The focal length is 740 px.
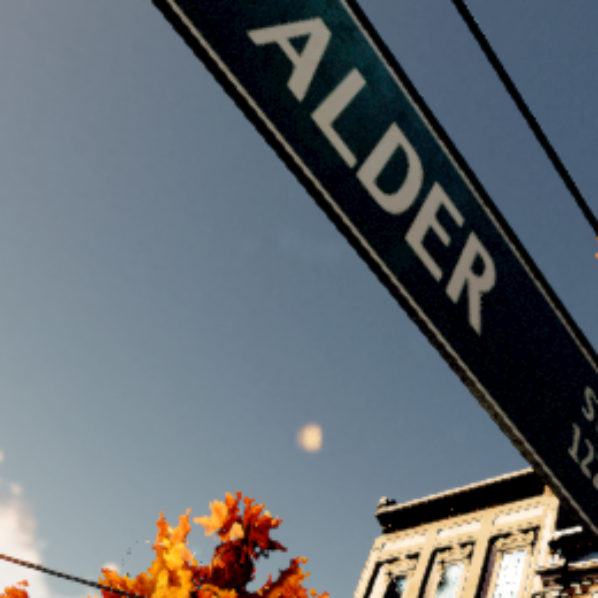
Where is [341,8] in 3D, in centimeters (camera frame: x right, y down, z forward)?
(11, -58, 159)

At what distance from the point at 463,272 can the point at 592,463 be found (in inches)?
22.8

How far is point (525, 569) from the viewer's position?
13540mm

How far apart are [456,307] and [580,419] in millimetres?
501

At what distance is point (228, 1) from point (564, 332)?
1066mm

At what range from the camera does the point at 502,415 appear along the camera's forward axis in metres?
1.44

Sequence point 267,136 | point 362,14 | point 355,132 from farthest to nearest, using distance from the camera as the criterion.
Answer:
point 362,14 → point 355,132 → point 267,136

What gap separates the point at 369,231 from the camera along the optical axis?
4.47ft

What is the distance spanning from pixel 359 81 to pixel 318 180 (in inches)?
12.9

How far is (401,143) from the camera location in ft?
5.12

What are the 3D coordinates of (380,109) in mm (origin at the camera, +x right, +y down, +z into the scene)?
(182, -378, 1553)

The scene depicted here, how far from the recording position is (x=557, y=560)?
12809mm

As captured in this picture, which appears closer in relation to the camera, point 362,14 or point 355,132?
point 355,132

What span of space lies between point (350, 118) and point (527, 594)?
1343 cm

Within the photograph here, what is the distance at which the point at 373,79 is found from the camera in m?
1.58

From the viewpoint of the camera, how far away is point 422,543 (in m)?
16.3

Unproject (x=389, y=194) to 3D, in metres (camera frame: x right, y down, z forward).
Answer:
(0.19, -0.20, 1.46)

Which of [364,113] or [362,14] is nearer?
[364,113]

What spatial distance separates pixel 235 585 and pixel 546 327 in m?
12.8

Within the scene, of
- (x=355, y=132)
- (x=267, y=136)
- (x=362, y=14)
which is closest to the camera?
(x=267, y=136)

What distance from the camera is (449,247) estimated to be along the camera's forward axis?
1543 millimetres

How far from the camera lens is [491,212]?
1.78m

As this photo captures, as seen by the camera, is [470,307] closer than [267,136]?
No
